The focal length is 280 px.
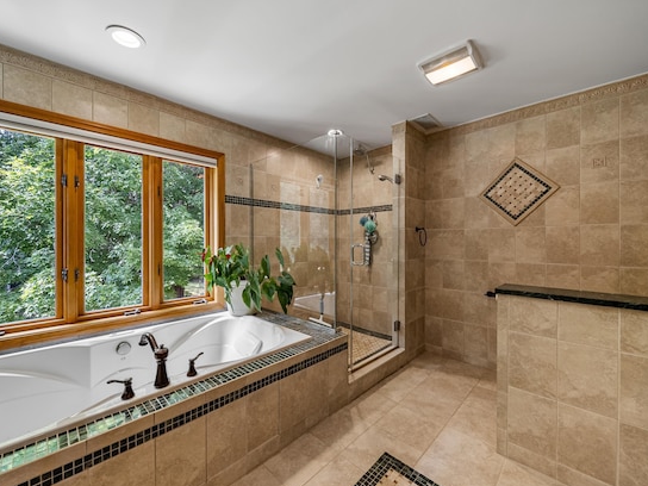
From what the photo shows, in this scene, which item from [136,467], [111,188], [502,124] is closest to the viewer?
[136,467]

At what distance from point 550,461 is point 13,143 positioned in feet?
11.6

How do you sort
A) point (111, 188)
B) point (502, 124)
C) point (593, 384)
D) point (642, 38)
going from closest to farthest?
point (593, 384) → point (642, 38) → point (111, 188) → point (502, 124)

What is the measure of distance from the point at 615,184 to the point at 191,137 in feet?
10.7

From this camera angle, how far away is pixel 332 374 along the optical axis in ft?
6.24

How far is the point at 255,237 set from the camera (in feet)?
9.08

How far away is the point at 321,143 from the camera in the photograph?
96.6 inches

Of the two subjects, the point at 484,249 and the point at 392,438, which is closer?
the point at 392,438

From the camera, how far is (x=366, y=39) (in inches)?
61.2

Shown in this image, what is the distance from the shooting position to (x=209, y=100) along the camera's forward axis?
2.22 metres

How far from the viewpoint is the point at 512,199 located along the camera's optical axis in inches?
95.2

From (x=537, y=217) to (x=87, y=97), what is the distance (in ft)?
11.4

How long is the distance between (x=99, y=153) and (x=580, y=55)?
3.25m

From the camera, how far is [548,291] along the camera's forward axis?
1.45 m

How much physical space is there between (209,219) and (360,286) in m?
1.76

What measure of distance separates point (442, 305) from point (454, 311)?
0.40 feet

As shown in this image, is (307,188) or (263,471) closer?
(263,471)

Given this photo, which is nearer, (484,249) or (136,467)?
(136,467)

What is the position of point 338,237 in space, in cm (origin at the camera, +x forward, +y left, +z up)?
(245, -13, 5)

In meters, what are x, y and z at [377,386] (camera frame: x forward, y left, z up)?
(2.26, -0.43, -1.17)

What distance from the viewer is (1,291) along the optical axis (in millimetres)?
1642

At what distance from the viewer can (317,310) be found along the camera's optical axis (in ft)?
7.68

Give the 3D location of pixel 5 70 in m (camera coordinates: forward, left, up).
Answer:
(1.57, 1.85, 1.00)
